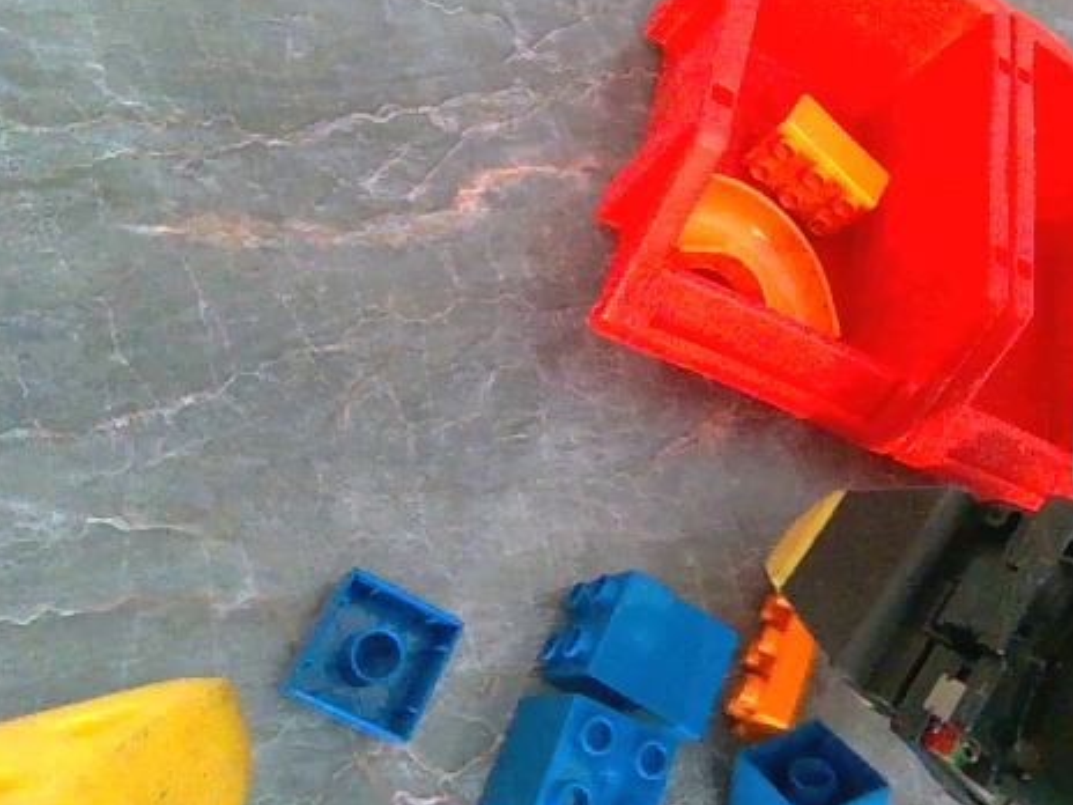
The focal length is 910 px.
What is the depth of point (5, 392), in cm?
21.5
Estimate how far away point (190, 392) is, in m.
0.236
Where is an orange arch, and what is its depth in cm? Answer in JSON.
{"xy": [766, 257], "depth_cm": 33.0}
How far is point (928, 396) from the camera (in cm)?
30.6
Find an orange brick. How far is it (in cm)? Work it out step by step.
Location: (815, 170)
Edge pixels: (772, 130), (859, 216)
Apparent size = sqrt((859 - 772)^2 + (216 - 130)^2) = 122 px
True size: about 4.7 cm
Distance from the camera = focal length * true size / apparent size = 910 * 4.7 / 122 = 35.1 cm
